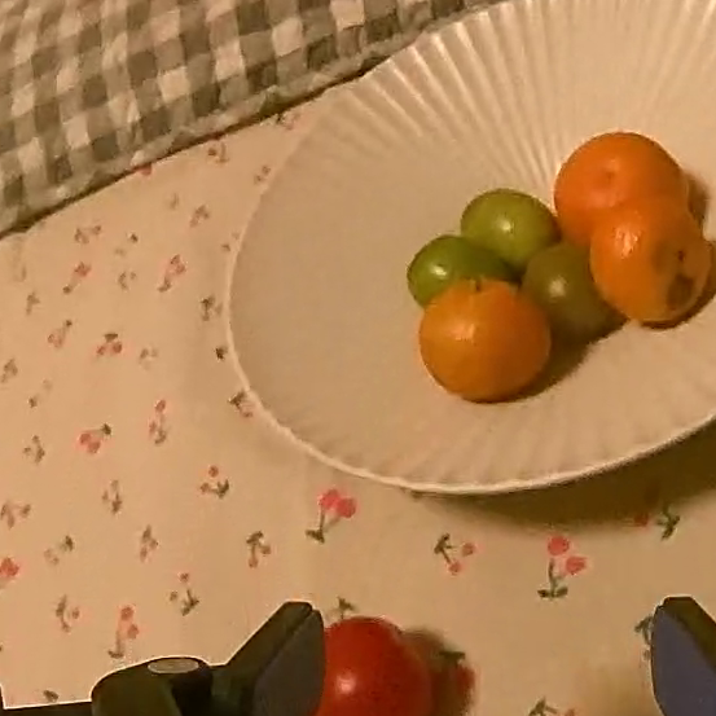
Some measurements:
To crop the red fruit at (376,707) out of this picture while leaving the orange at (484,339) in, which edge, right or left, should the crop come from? Left.
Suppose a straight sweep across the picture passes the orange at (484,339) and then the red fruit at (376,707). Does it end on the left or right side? Left.
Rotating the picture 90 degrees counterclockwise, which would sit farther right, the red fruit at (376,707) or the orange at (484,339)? The red fruit.
